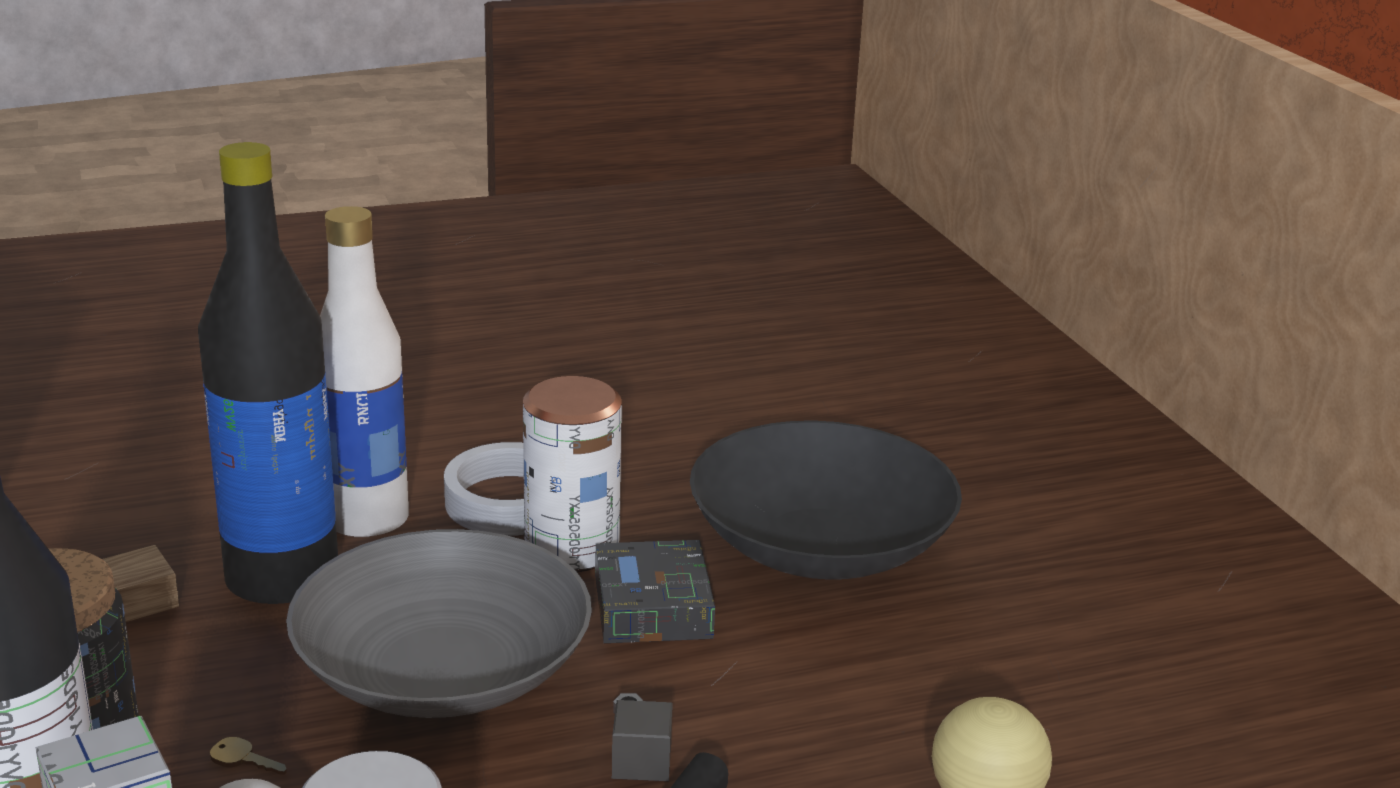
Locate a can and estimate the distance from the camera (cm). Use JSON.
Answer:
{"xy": [572, 467], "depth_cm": 114.3}

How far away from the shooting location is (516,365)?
1467 millimetres

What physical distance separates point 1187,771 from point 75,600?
64.1 centimetres

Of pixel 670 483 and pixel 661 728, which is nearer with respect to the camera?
pixel 661 728

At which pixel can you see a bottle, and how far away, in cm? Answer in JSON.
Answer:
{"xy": [362, 384], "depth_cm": 116.3}

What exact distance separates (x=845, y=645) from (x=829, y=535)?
0.13 m

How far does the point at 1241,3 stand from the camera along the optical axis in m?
4.47

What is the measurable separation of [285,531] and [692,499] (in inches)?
12.16

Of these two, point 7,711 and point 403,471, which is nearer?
point 7,711

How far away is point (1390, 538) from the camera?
1188 mm

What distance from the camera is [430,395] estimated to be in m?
1.41

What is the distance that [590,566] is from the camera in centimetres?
118.3

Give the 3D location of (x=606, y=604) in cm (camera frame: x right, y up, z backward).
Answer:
(-6.0, -13.5, -110.6)

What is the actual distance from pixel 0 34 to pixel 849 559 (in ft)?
10.78

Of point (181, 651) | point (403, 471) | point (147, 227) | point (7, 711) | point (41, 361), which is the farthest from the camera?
point (147, 227)

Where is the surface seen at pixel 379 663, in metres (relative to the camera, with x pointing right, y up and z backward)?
(-0.200, -0.169, -1.079)

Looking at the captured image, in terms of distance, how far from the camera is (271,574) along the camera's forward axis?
3.705 ft

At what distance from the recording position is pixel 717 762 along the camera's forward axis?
3.192 ft

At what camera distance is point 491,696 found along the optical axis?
3.261ft
